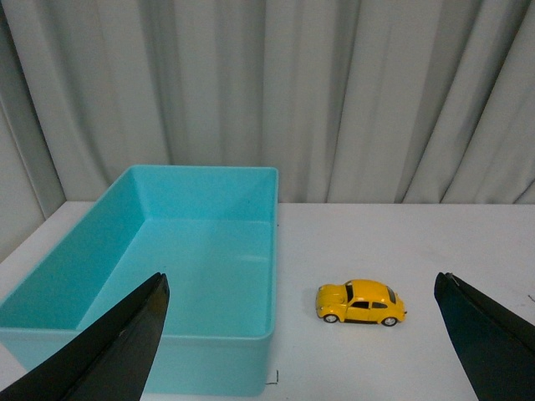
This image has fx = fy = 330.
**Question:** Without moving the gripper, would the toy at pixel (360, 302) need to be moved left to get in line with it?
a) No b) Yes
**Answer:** b

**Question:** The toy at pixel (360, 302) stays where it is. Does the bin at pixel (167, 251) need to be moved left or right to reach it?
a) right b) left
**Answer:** a

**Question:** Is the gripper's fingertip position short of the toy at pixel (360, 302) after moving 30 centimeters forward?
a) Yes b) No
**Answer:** b

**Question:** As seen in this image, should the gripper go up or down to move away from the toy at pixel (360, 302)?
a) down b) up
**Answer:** b

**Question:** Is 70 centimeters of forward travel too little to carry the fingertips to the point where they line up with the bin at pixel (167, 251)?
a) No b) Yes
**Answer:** a

